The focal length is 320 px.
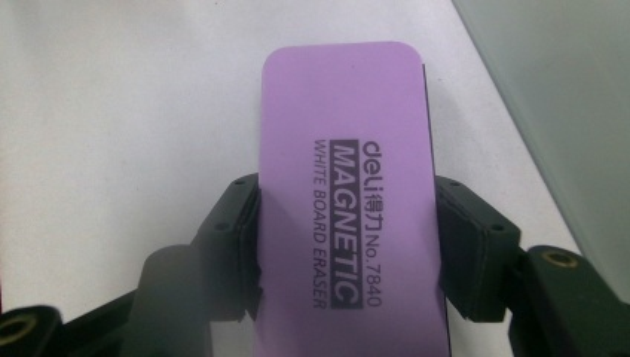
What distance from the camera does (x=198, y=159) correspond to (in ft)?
0.41

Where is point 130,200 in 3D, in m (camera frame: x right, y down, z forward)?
(-0.071, 0.008, 0.124)

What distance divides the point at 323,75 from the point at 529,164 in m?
0.08

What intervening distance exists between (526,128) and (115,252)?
6.21 inches

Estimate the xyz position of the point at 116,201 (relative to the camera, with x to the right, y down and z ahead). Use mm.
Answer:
(-77, 9, 125)

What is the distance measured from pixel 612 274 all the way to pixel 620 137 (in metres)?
0.04

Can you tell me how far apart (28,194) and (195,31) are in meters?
0.10

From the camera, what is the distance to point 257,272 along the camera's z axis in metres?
0.08

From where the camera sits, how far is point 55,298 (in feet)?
0.39

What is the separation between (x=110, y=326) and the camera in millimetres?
60

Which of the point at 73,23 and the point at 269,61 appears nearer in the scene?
the point at 269,61

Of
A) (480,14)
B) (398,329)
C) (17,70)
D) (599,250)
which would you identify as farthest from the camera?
(17,70)

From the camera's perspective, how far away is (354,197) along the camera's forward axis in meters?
0.08

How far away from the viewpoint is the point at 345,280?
73mm

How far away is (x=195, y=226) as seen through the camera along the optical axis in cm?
11.9

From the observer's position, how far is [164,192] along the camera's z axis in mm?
124

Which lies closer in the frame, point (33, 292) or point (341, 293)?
point (341, 293)

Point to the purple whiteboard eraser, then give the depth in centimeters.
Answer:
[349, 201], 7.8 centimeters
